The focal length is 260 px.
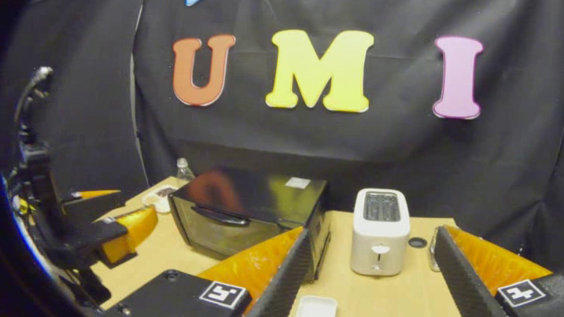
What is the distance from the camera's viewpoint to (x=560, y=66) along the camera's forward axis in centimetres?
37.7

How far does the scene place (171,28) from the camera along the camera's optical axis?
88.9cm

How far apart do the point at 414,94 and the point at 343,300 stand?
66.6 centimetres

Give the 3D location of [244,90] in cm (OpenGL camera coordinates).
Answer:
(-14.6, 26.9, -87.2)

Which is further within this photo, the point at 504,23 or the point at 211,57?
the point at 211,57

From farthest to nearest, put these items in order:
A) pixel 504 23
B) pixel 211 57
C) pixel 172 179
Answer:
pixel 172 179 → pixel 211 57 → pixel 504 23

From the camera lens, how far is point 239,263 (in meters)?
0.113

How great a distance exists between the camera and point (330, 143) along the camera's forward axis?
0.810 m

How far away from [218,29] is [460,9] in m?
0.873

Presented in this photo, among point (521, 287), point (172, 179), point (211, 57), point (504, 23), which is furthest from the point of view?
point (172, 179)

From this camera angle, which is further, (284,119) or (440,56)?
(284,119)

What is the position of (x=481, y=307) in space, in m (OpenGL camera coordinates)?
(0.063, -0.067, -0.054)

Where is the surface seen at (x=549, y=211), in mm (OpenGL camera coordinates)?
(891, -262, -482)

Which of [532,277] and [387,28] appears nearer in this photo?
[532,277]

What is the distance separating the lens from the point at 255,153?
91.7cm

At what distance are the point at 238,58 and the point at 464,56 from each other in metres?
0.770

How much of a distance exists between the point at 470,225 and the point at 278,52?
0.987m

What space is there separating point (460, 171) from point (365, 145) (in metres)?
0.339

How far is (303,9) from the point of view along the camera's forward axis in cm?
71.4

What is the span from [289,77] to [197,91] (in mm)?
384

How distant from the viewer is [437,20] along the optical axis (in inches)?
21.87

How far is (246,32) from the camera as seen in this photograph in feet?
2.648

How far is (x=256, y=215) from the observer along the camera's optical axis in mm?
477
